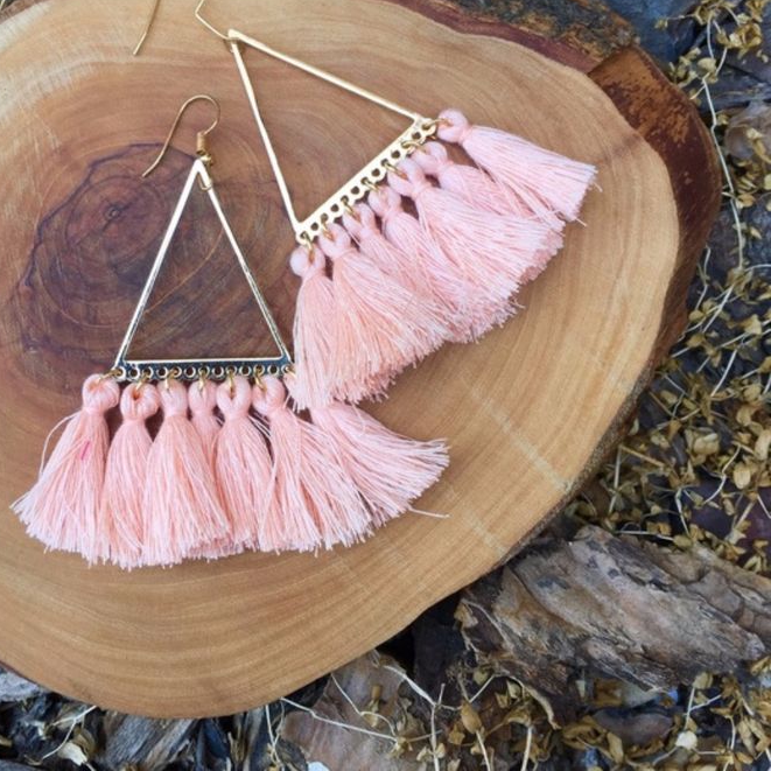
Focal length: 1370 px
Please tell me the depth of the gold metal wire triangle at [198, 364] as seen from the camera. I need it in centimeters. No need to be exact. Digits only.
27
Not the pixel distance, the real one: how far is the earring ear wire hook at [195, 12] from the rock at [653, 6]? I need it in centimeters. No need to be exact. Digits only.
11
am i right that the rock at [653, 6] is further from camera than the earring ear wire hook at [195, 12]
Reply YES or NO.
YES.
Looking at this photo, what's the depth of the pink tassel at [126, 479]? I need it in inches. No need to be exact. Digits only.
10
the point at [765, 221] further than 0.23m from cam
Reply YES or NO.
YES.
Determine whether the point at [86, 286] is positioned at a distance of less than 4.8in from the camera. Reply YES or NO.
NO.
